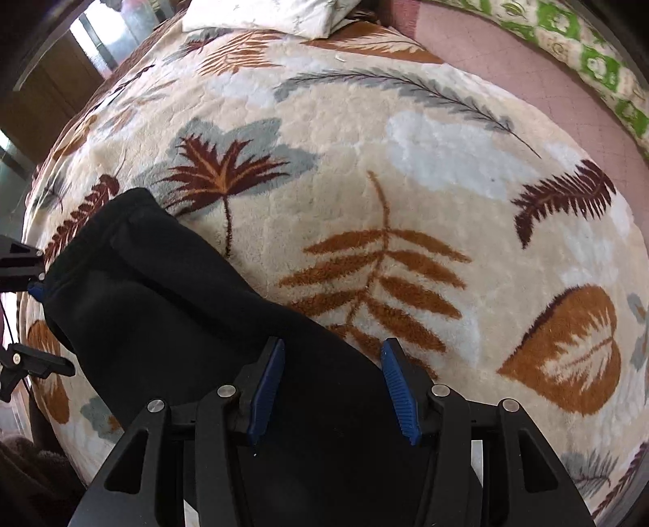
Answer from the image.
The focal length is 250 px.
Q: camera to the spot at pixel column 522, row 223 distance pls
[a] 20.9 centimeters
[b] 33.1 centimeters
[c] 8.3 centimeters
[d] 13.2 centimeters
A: d
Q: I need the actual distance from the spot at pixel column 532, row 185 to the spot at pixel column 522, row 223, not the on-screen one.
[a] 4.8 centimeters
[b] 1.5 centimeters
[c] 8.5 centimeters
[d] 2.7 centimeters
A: a
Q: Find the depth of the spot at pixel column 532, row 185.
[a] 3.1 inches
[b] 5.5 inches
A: b
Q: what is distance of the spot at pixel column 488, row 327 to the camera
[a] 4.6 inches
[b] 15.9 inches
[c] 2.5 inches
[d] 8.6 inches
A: a
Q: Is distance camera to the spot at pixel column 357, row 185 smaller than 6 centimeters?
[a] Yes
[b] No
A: b
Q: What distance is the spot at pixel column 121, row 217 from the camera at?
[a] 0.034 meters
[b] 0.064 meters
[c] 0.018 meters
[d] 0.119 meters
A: d
